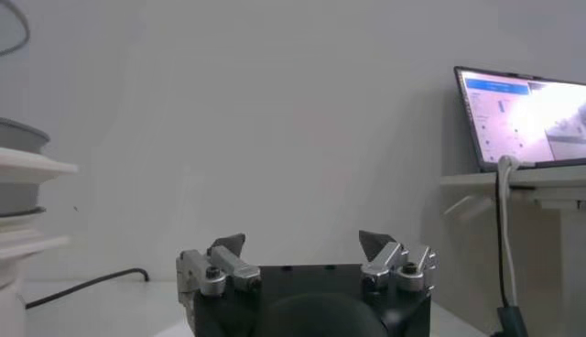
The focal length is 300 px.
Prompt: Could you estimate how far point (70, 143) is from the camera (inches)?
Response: 21.7 inches

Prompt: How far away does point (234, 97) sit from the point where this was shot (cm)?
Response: 60.6 centimeters

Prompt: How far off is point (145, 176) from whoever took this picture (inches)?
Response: 22.5 inches

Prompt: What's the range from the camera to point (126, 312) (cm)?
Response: 40.9 centimeters

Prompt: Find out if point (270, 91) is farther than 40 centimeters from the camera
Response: Yes

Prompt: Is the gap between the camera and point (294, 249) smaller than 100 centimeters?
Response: Yes

